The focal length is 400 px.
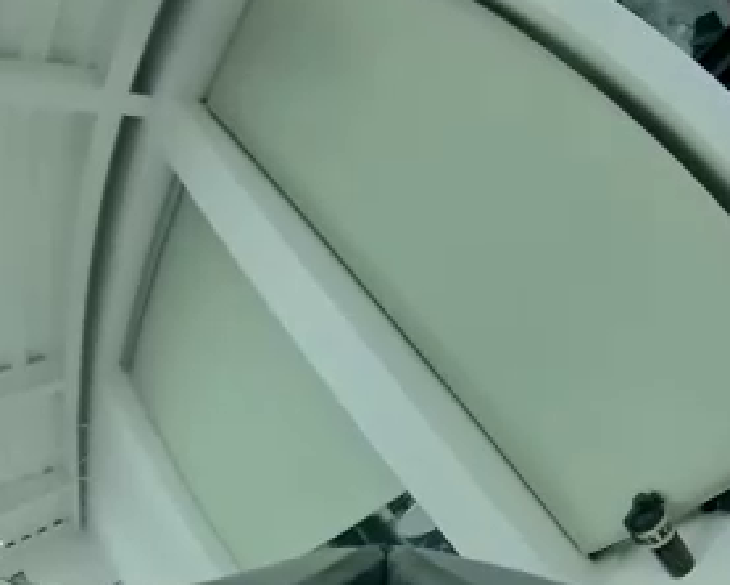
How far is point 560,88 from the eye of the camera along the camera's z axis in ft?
2.33

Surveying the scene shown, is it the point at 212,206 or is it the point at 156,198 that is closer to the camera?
the point at 212,206

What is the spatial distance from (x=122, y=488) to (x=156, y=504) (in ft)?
2.09

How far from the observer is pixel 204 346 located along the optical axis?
1697mm

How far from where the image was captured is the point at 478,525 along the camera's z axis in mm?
820

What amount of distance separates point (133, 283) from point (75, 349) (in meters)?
0.66

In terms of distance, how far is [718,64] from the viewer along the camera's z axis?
1.05 meters

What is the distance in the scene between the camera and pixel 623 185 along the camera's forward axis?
0.66 metres

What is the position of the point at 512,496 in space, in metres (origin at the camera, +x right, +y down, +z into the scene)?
(0.355, 0.487, 0.834)

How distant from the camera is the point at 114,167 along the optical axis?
5.501 ft

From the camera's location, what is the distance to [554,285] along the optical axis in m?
0.77

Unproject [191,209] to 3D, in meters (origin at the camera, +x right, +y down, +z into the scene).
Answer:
(-0.731, -0.360, 1.637)

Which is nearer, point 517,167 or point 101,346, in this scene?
point 517,167

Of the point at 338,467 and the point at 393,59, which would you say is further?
the point at 338,467

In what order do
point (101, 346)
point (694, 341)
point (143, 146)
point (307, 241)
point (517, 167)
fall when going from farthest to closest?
point (101, 346), point (143, 146), point (307, 241), point (517, 167), point (694, 341)

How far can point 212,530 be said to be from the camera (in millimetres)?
1916

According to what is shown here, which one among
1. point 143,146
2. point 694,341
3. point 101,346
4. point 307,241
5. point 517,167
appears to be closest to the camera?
point 694,341

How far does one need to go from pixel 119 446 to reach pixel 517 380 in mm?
2557

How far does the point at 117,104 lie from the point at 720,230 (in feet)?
6.08

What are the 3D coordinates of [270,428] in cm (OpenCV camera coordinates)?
(-37.9, 52.2, 148.0)

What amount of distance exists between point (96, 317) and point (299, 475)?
155.0cm

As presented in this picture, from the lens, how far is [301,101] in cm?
115.7

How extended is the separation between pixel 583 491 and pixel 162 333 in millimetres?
1963
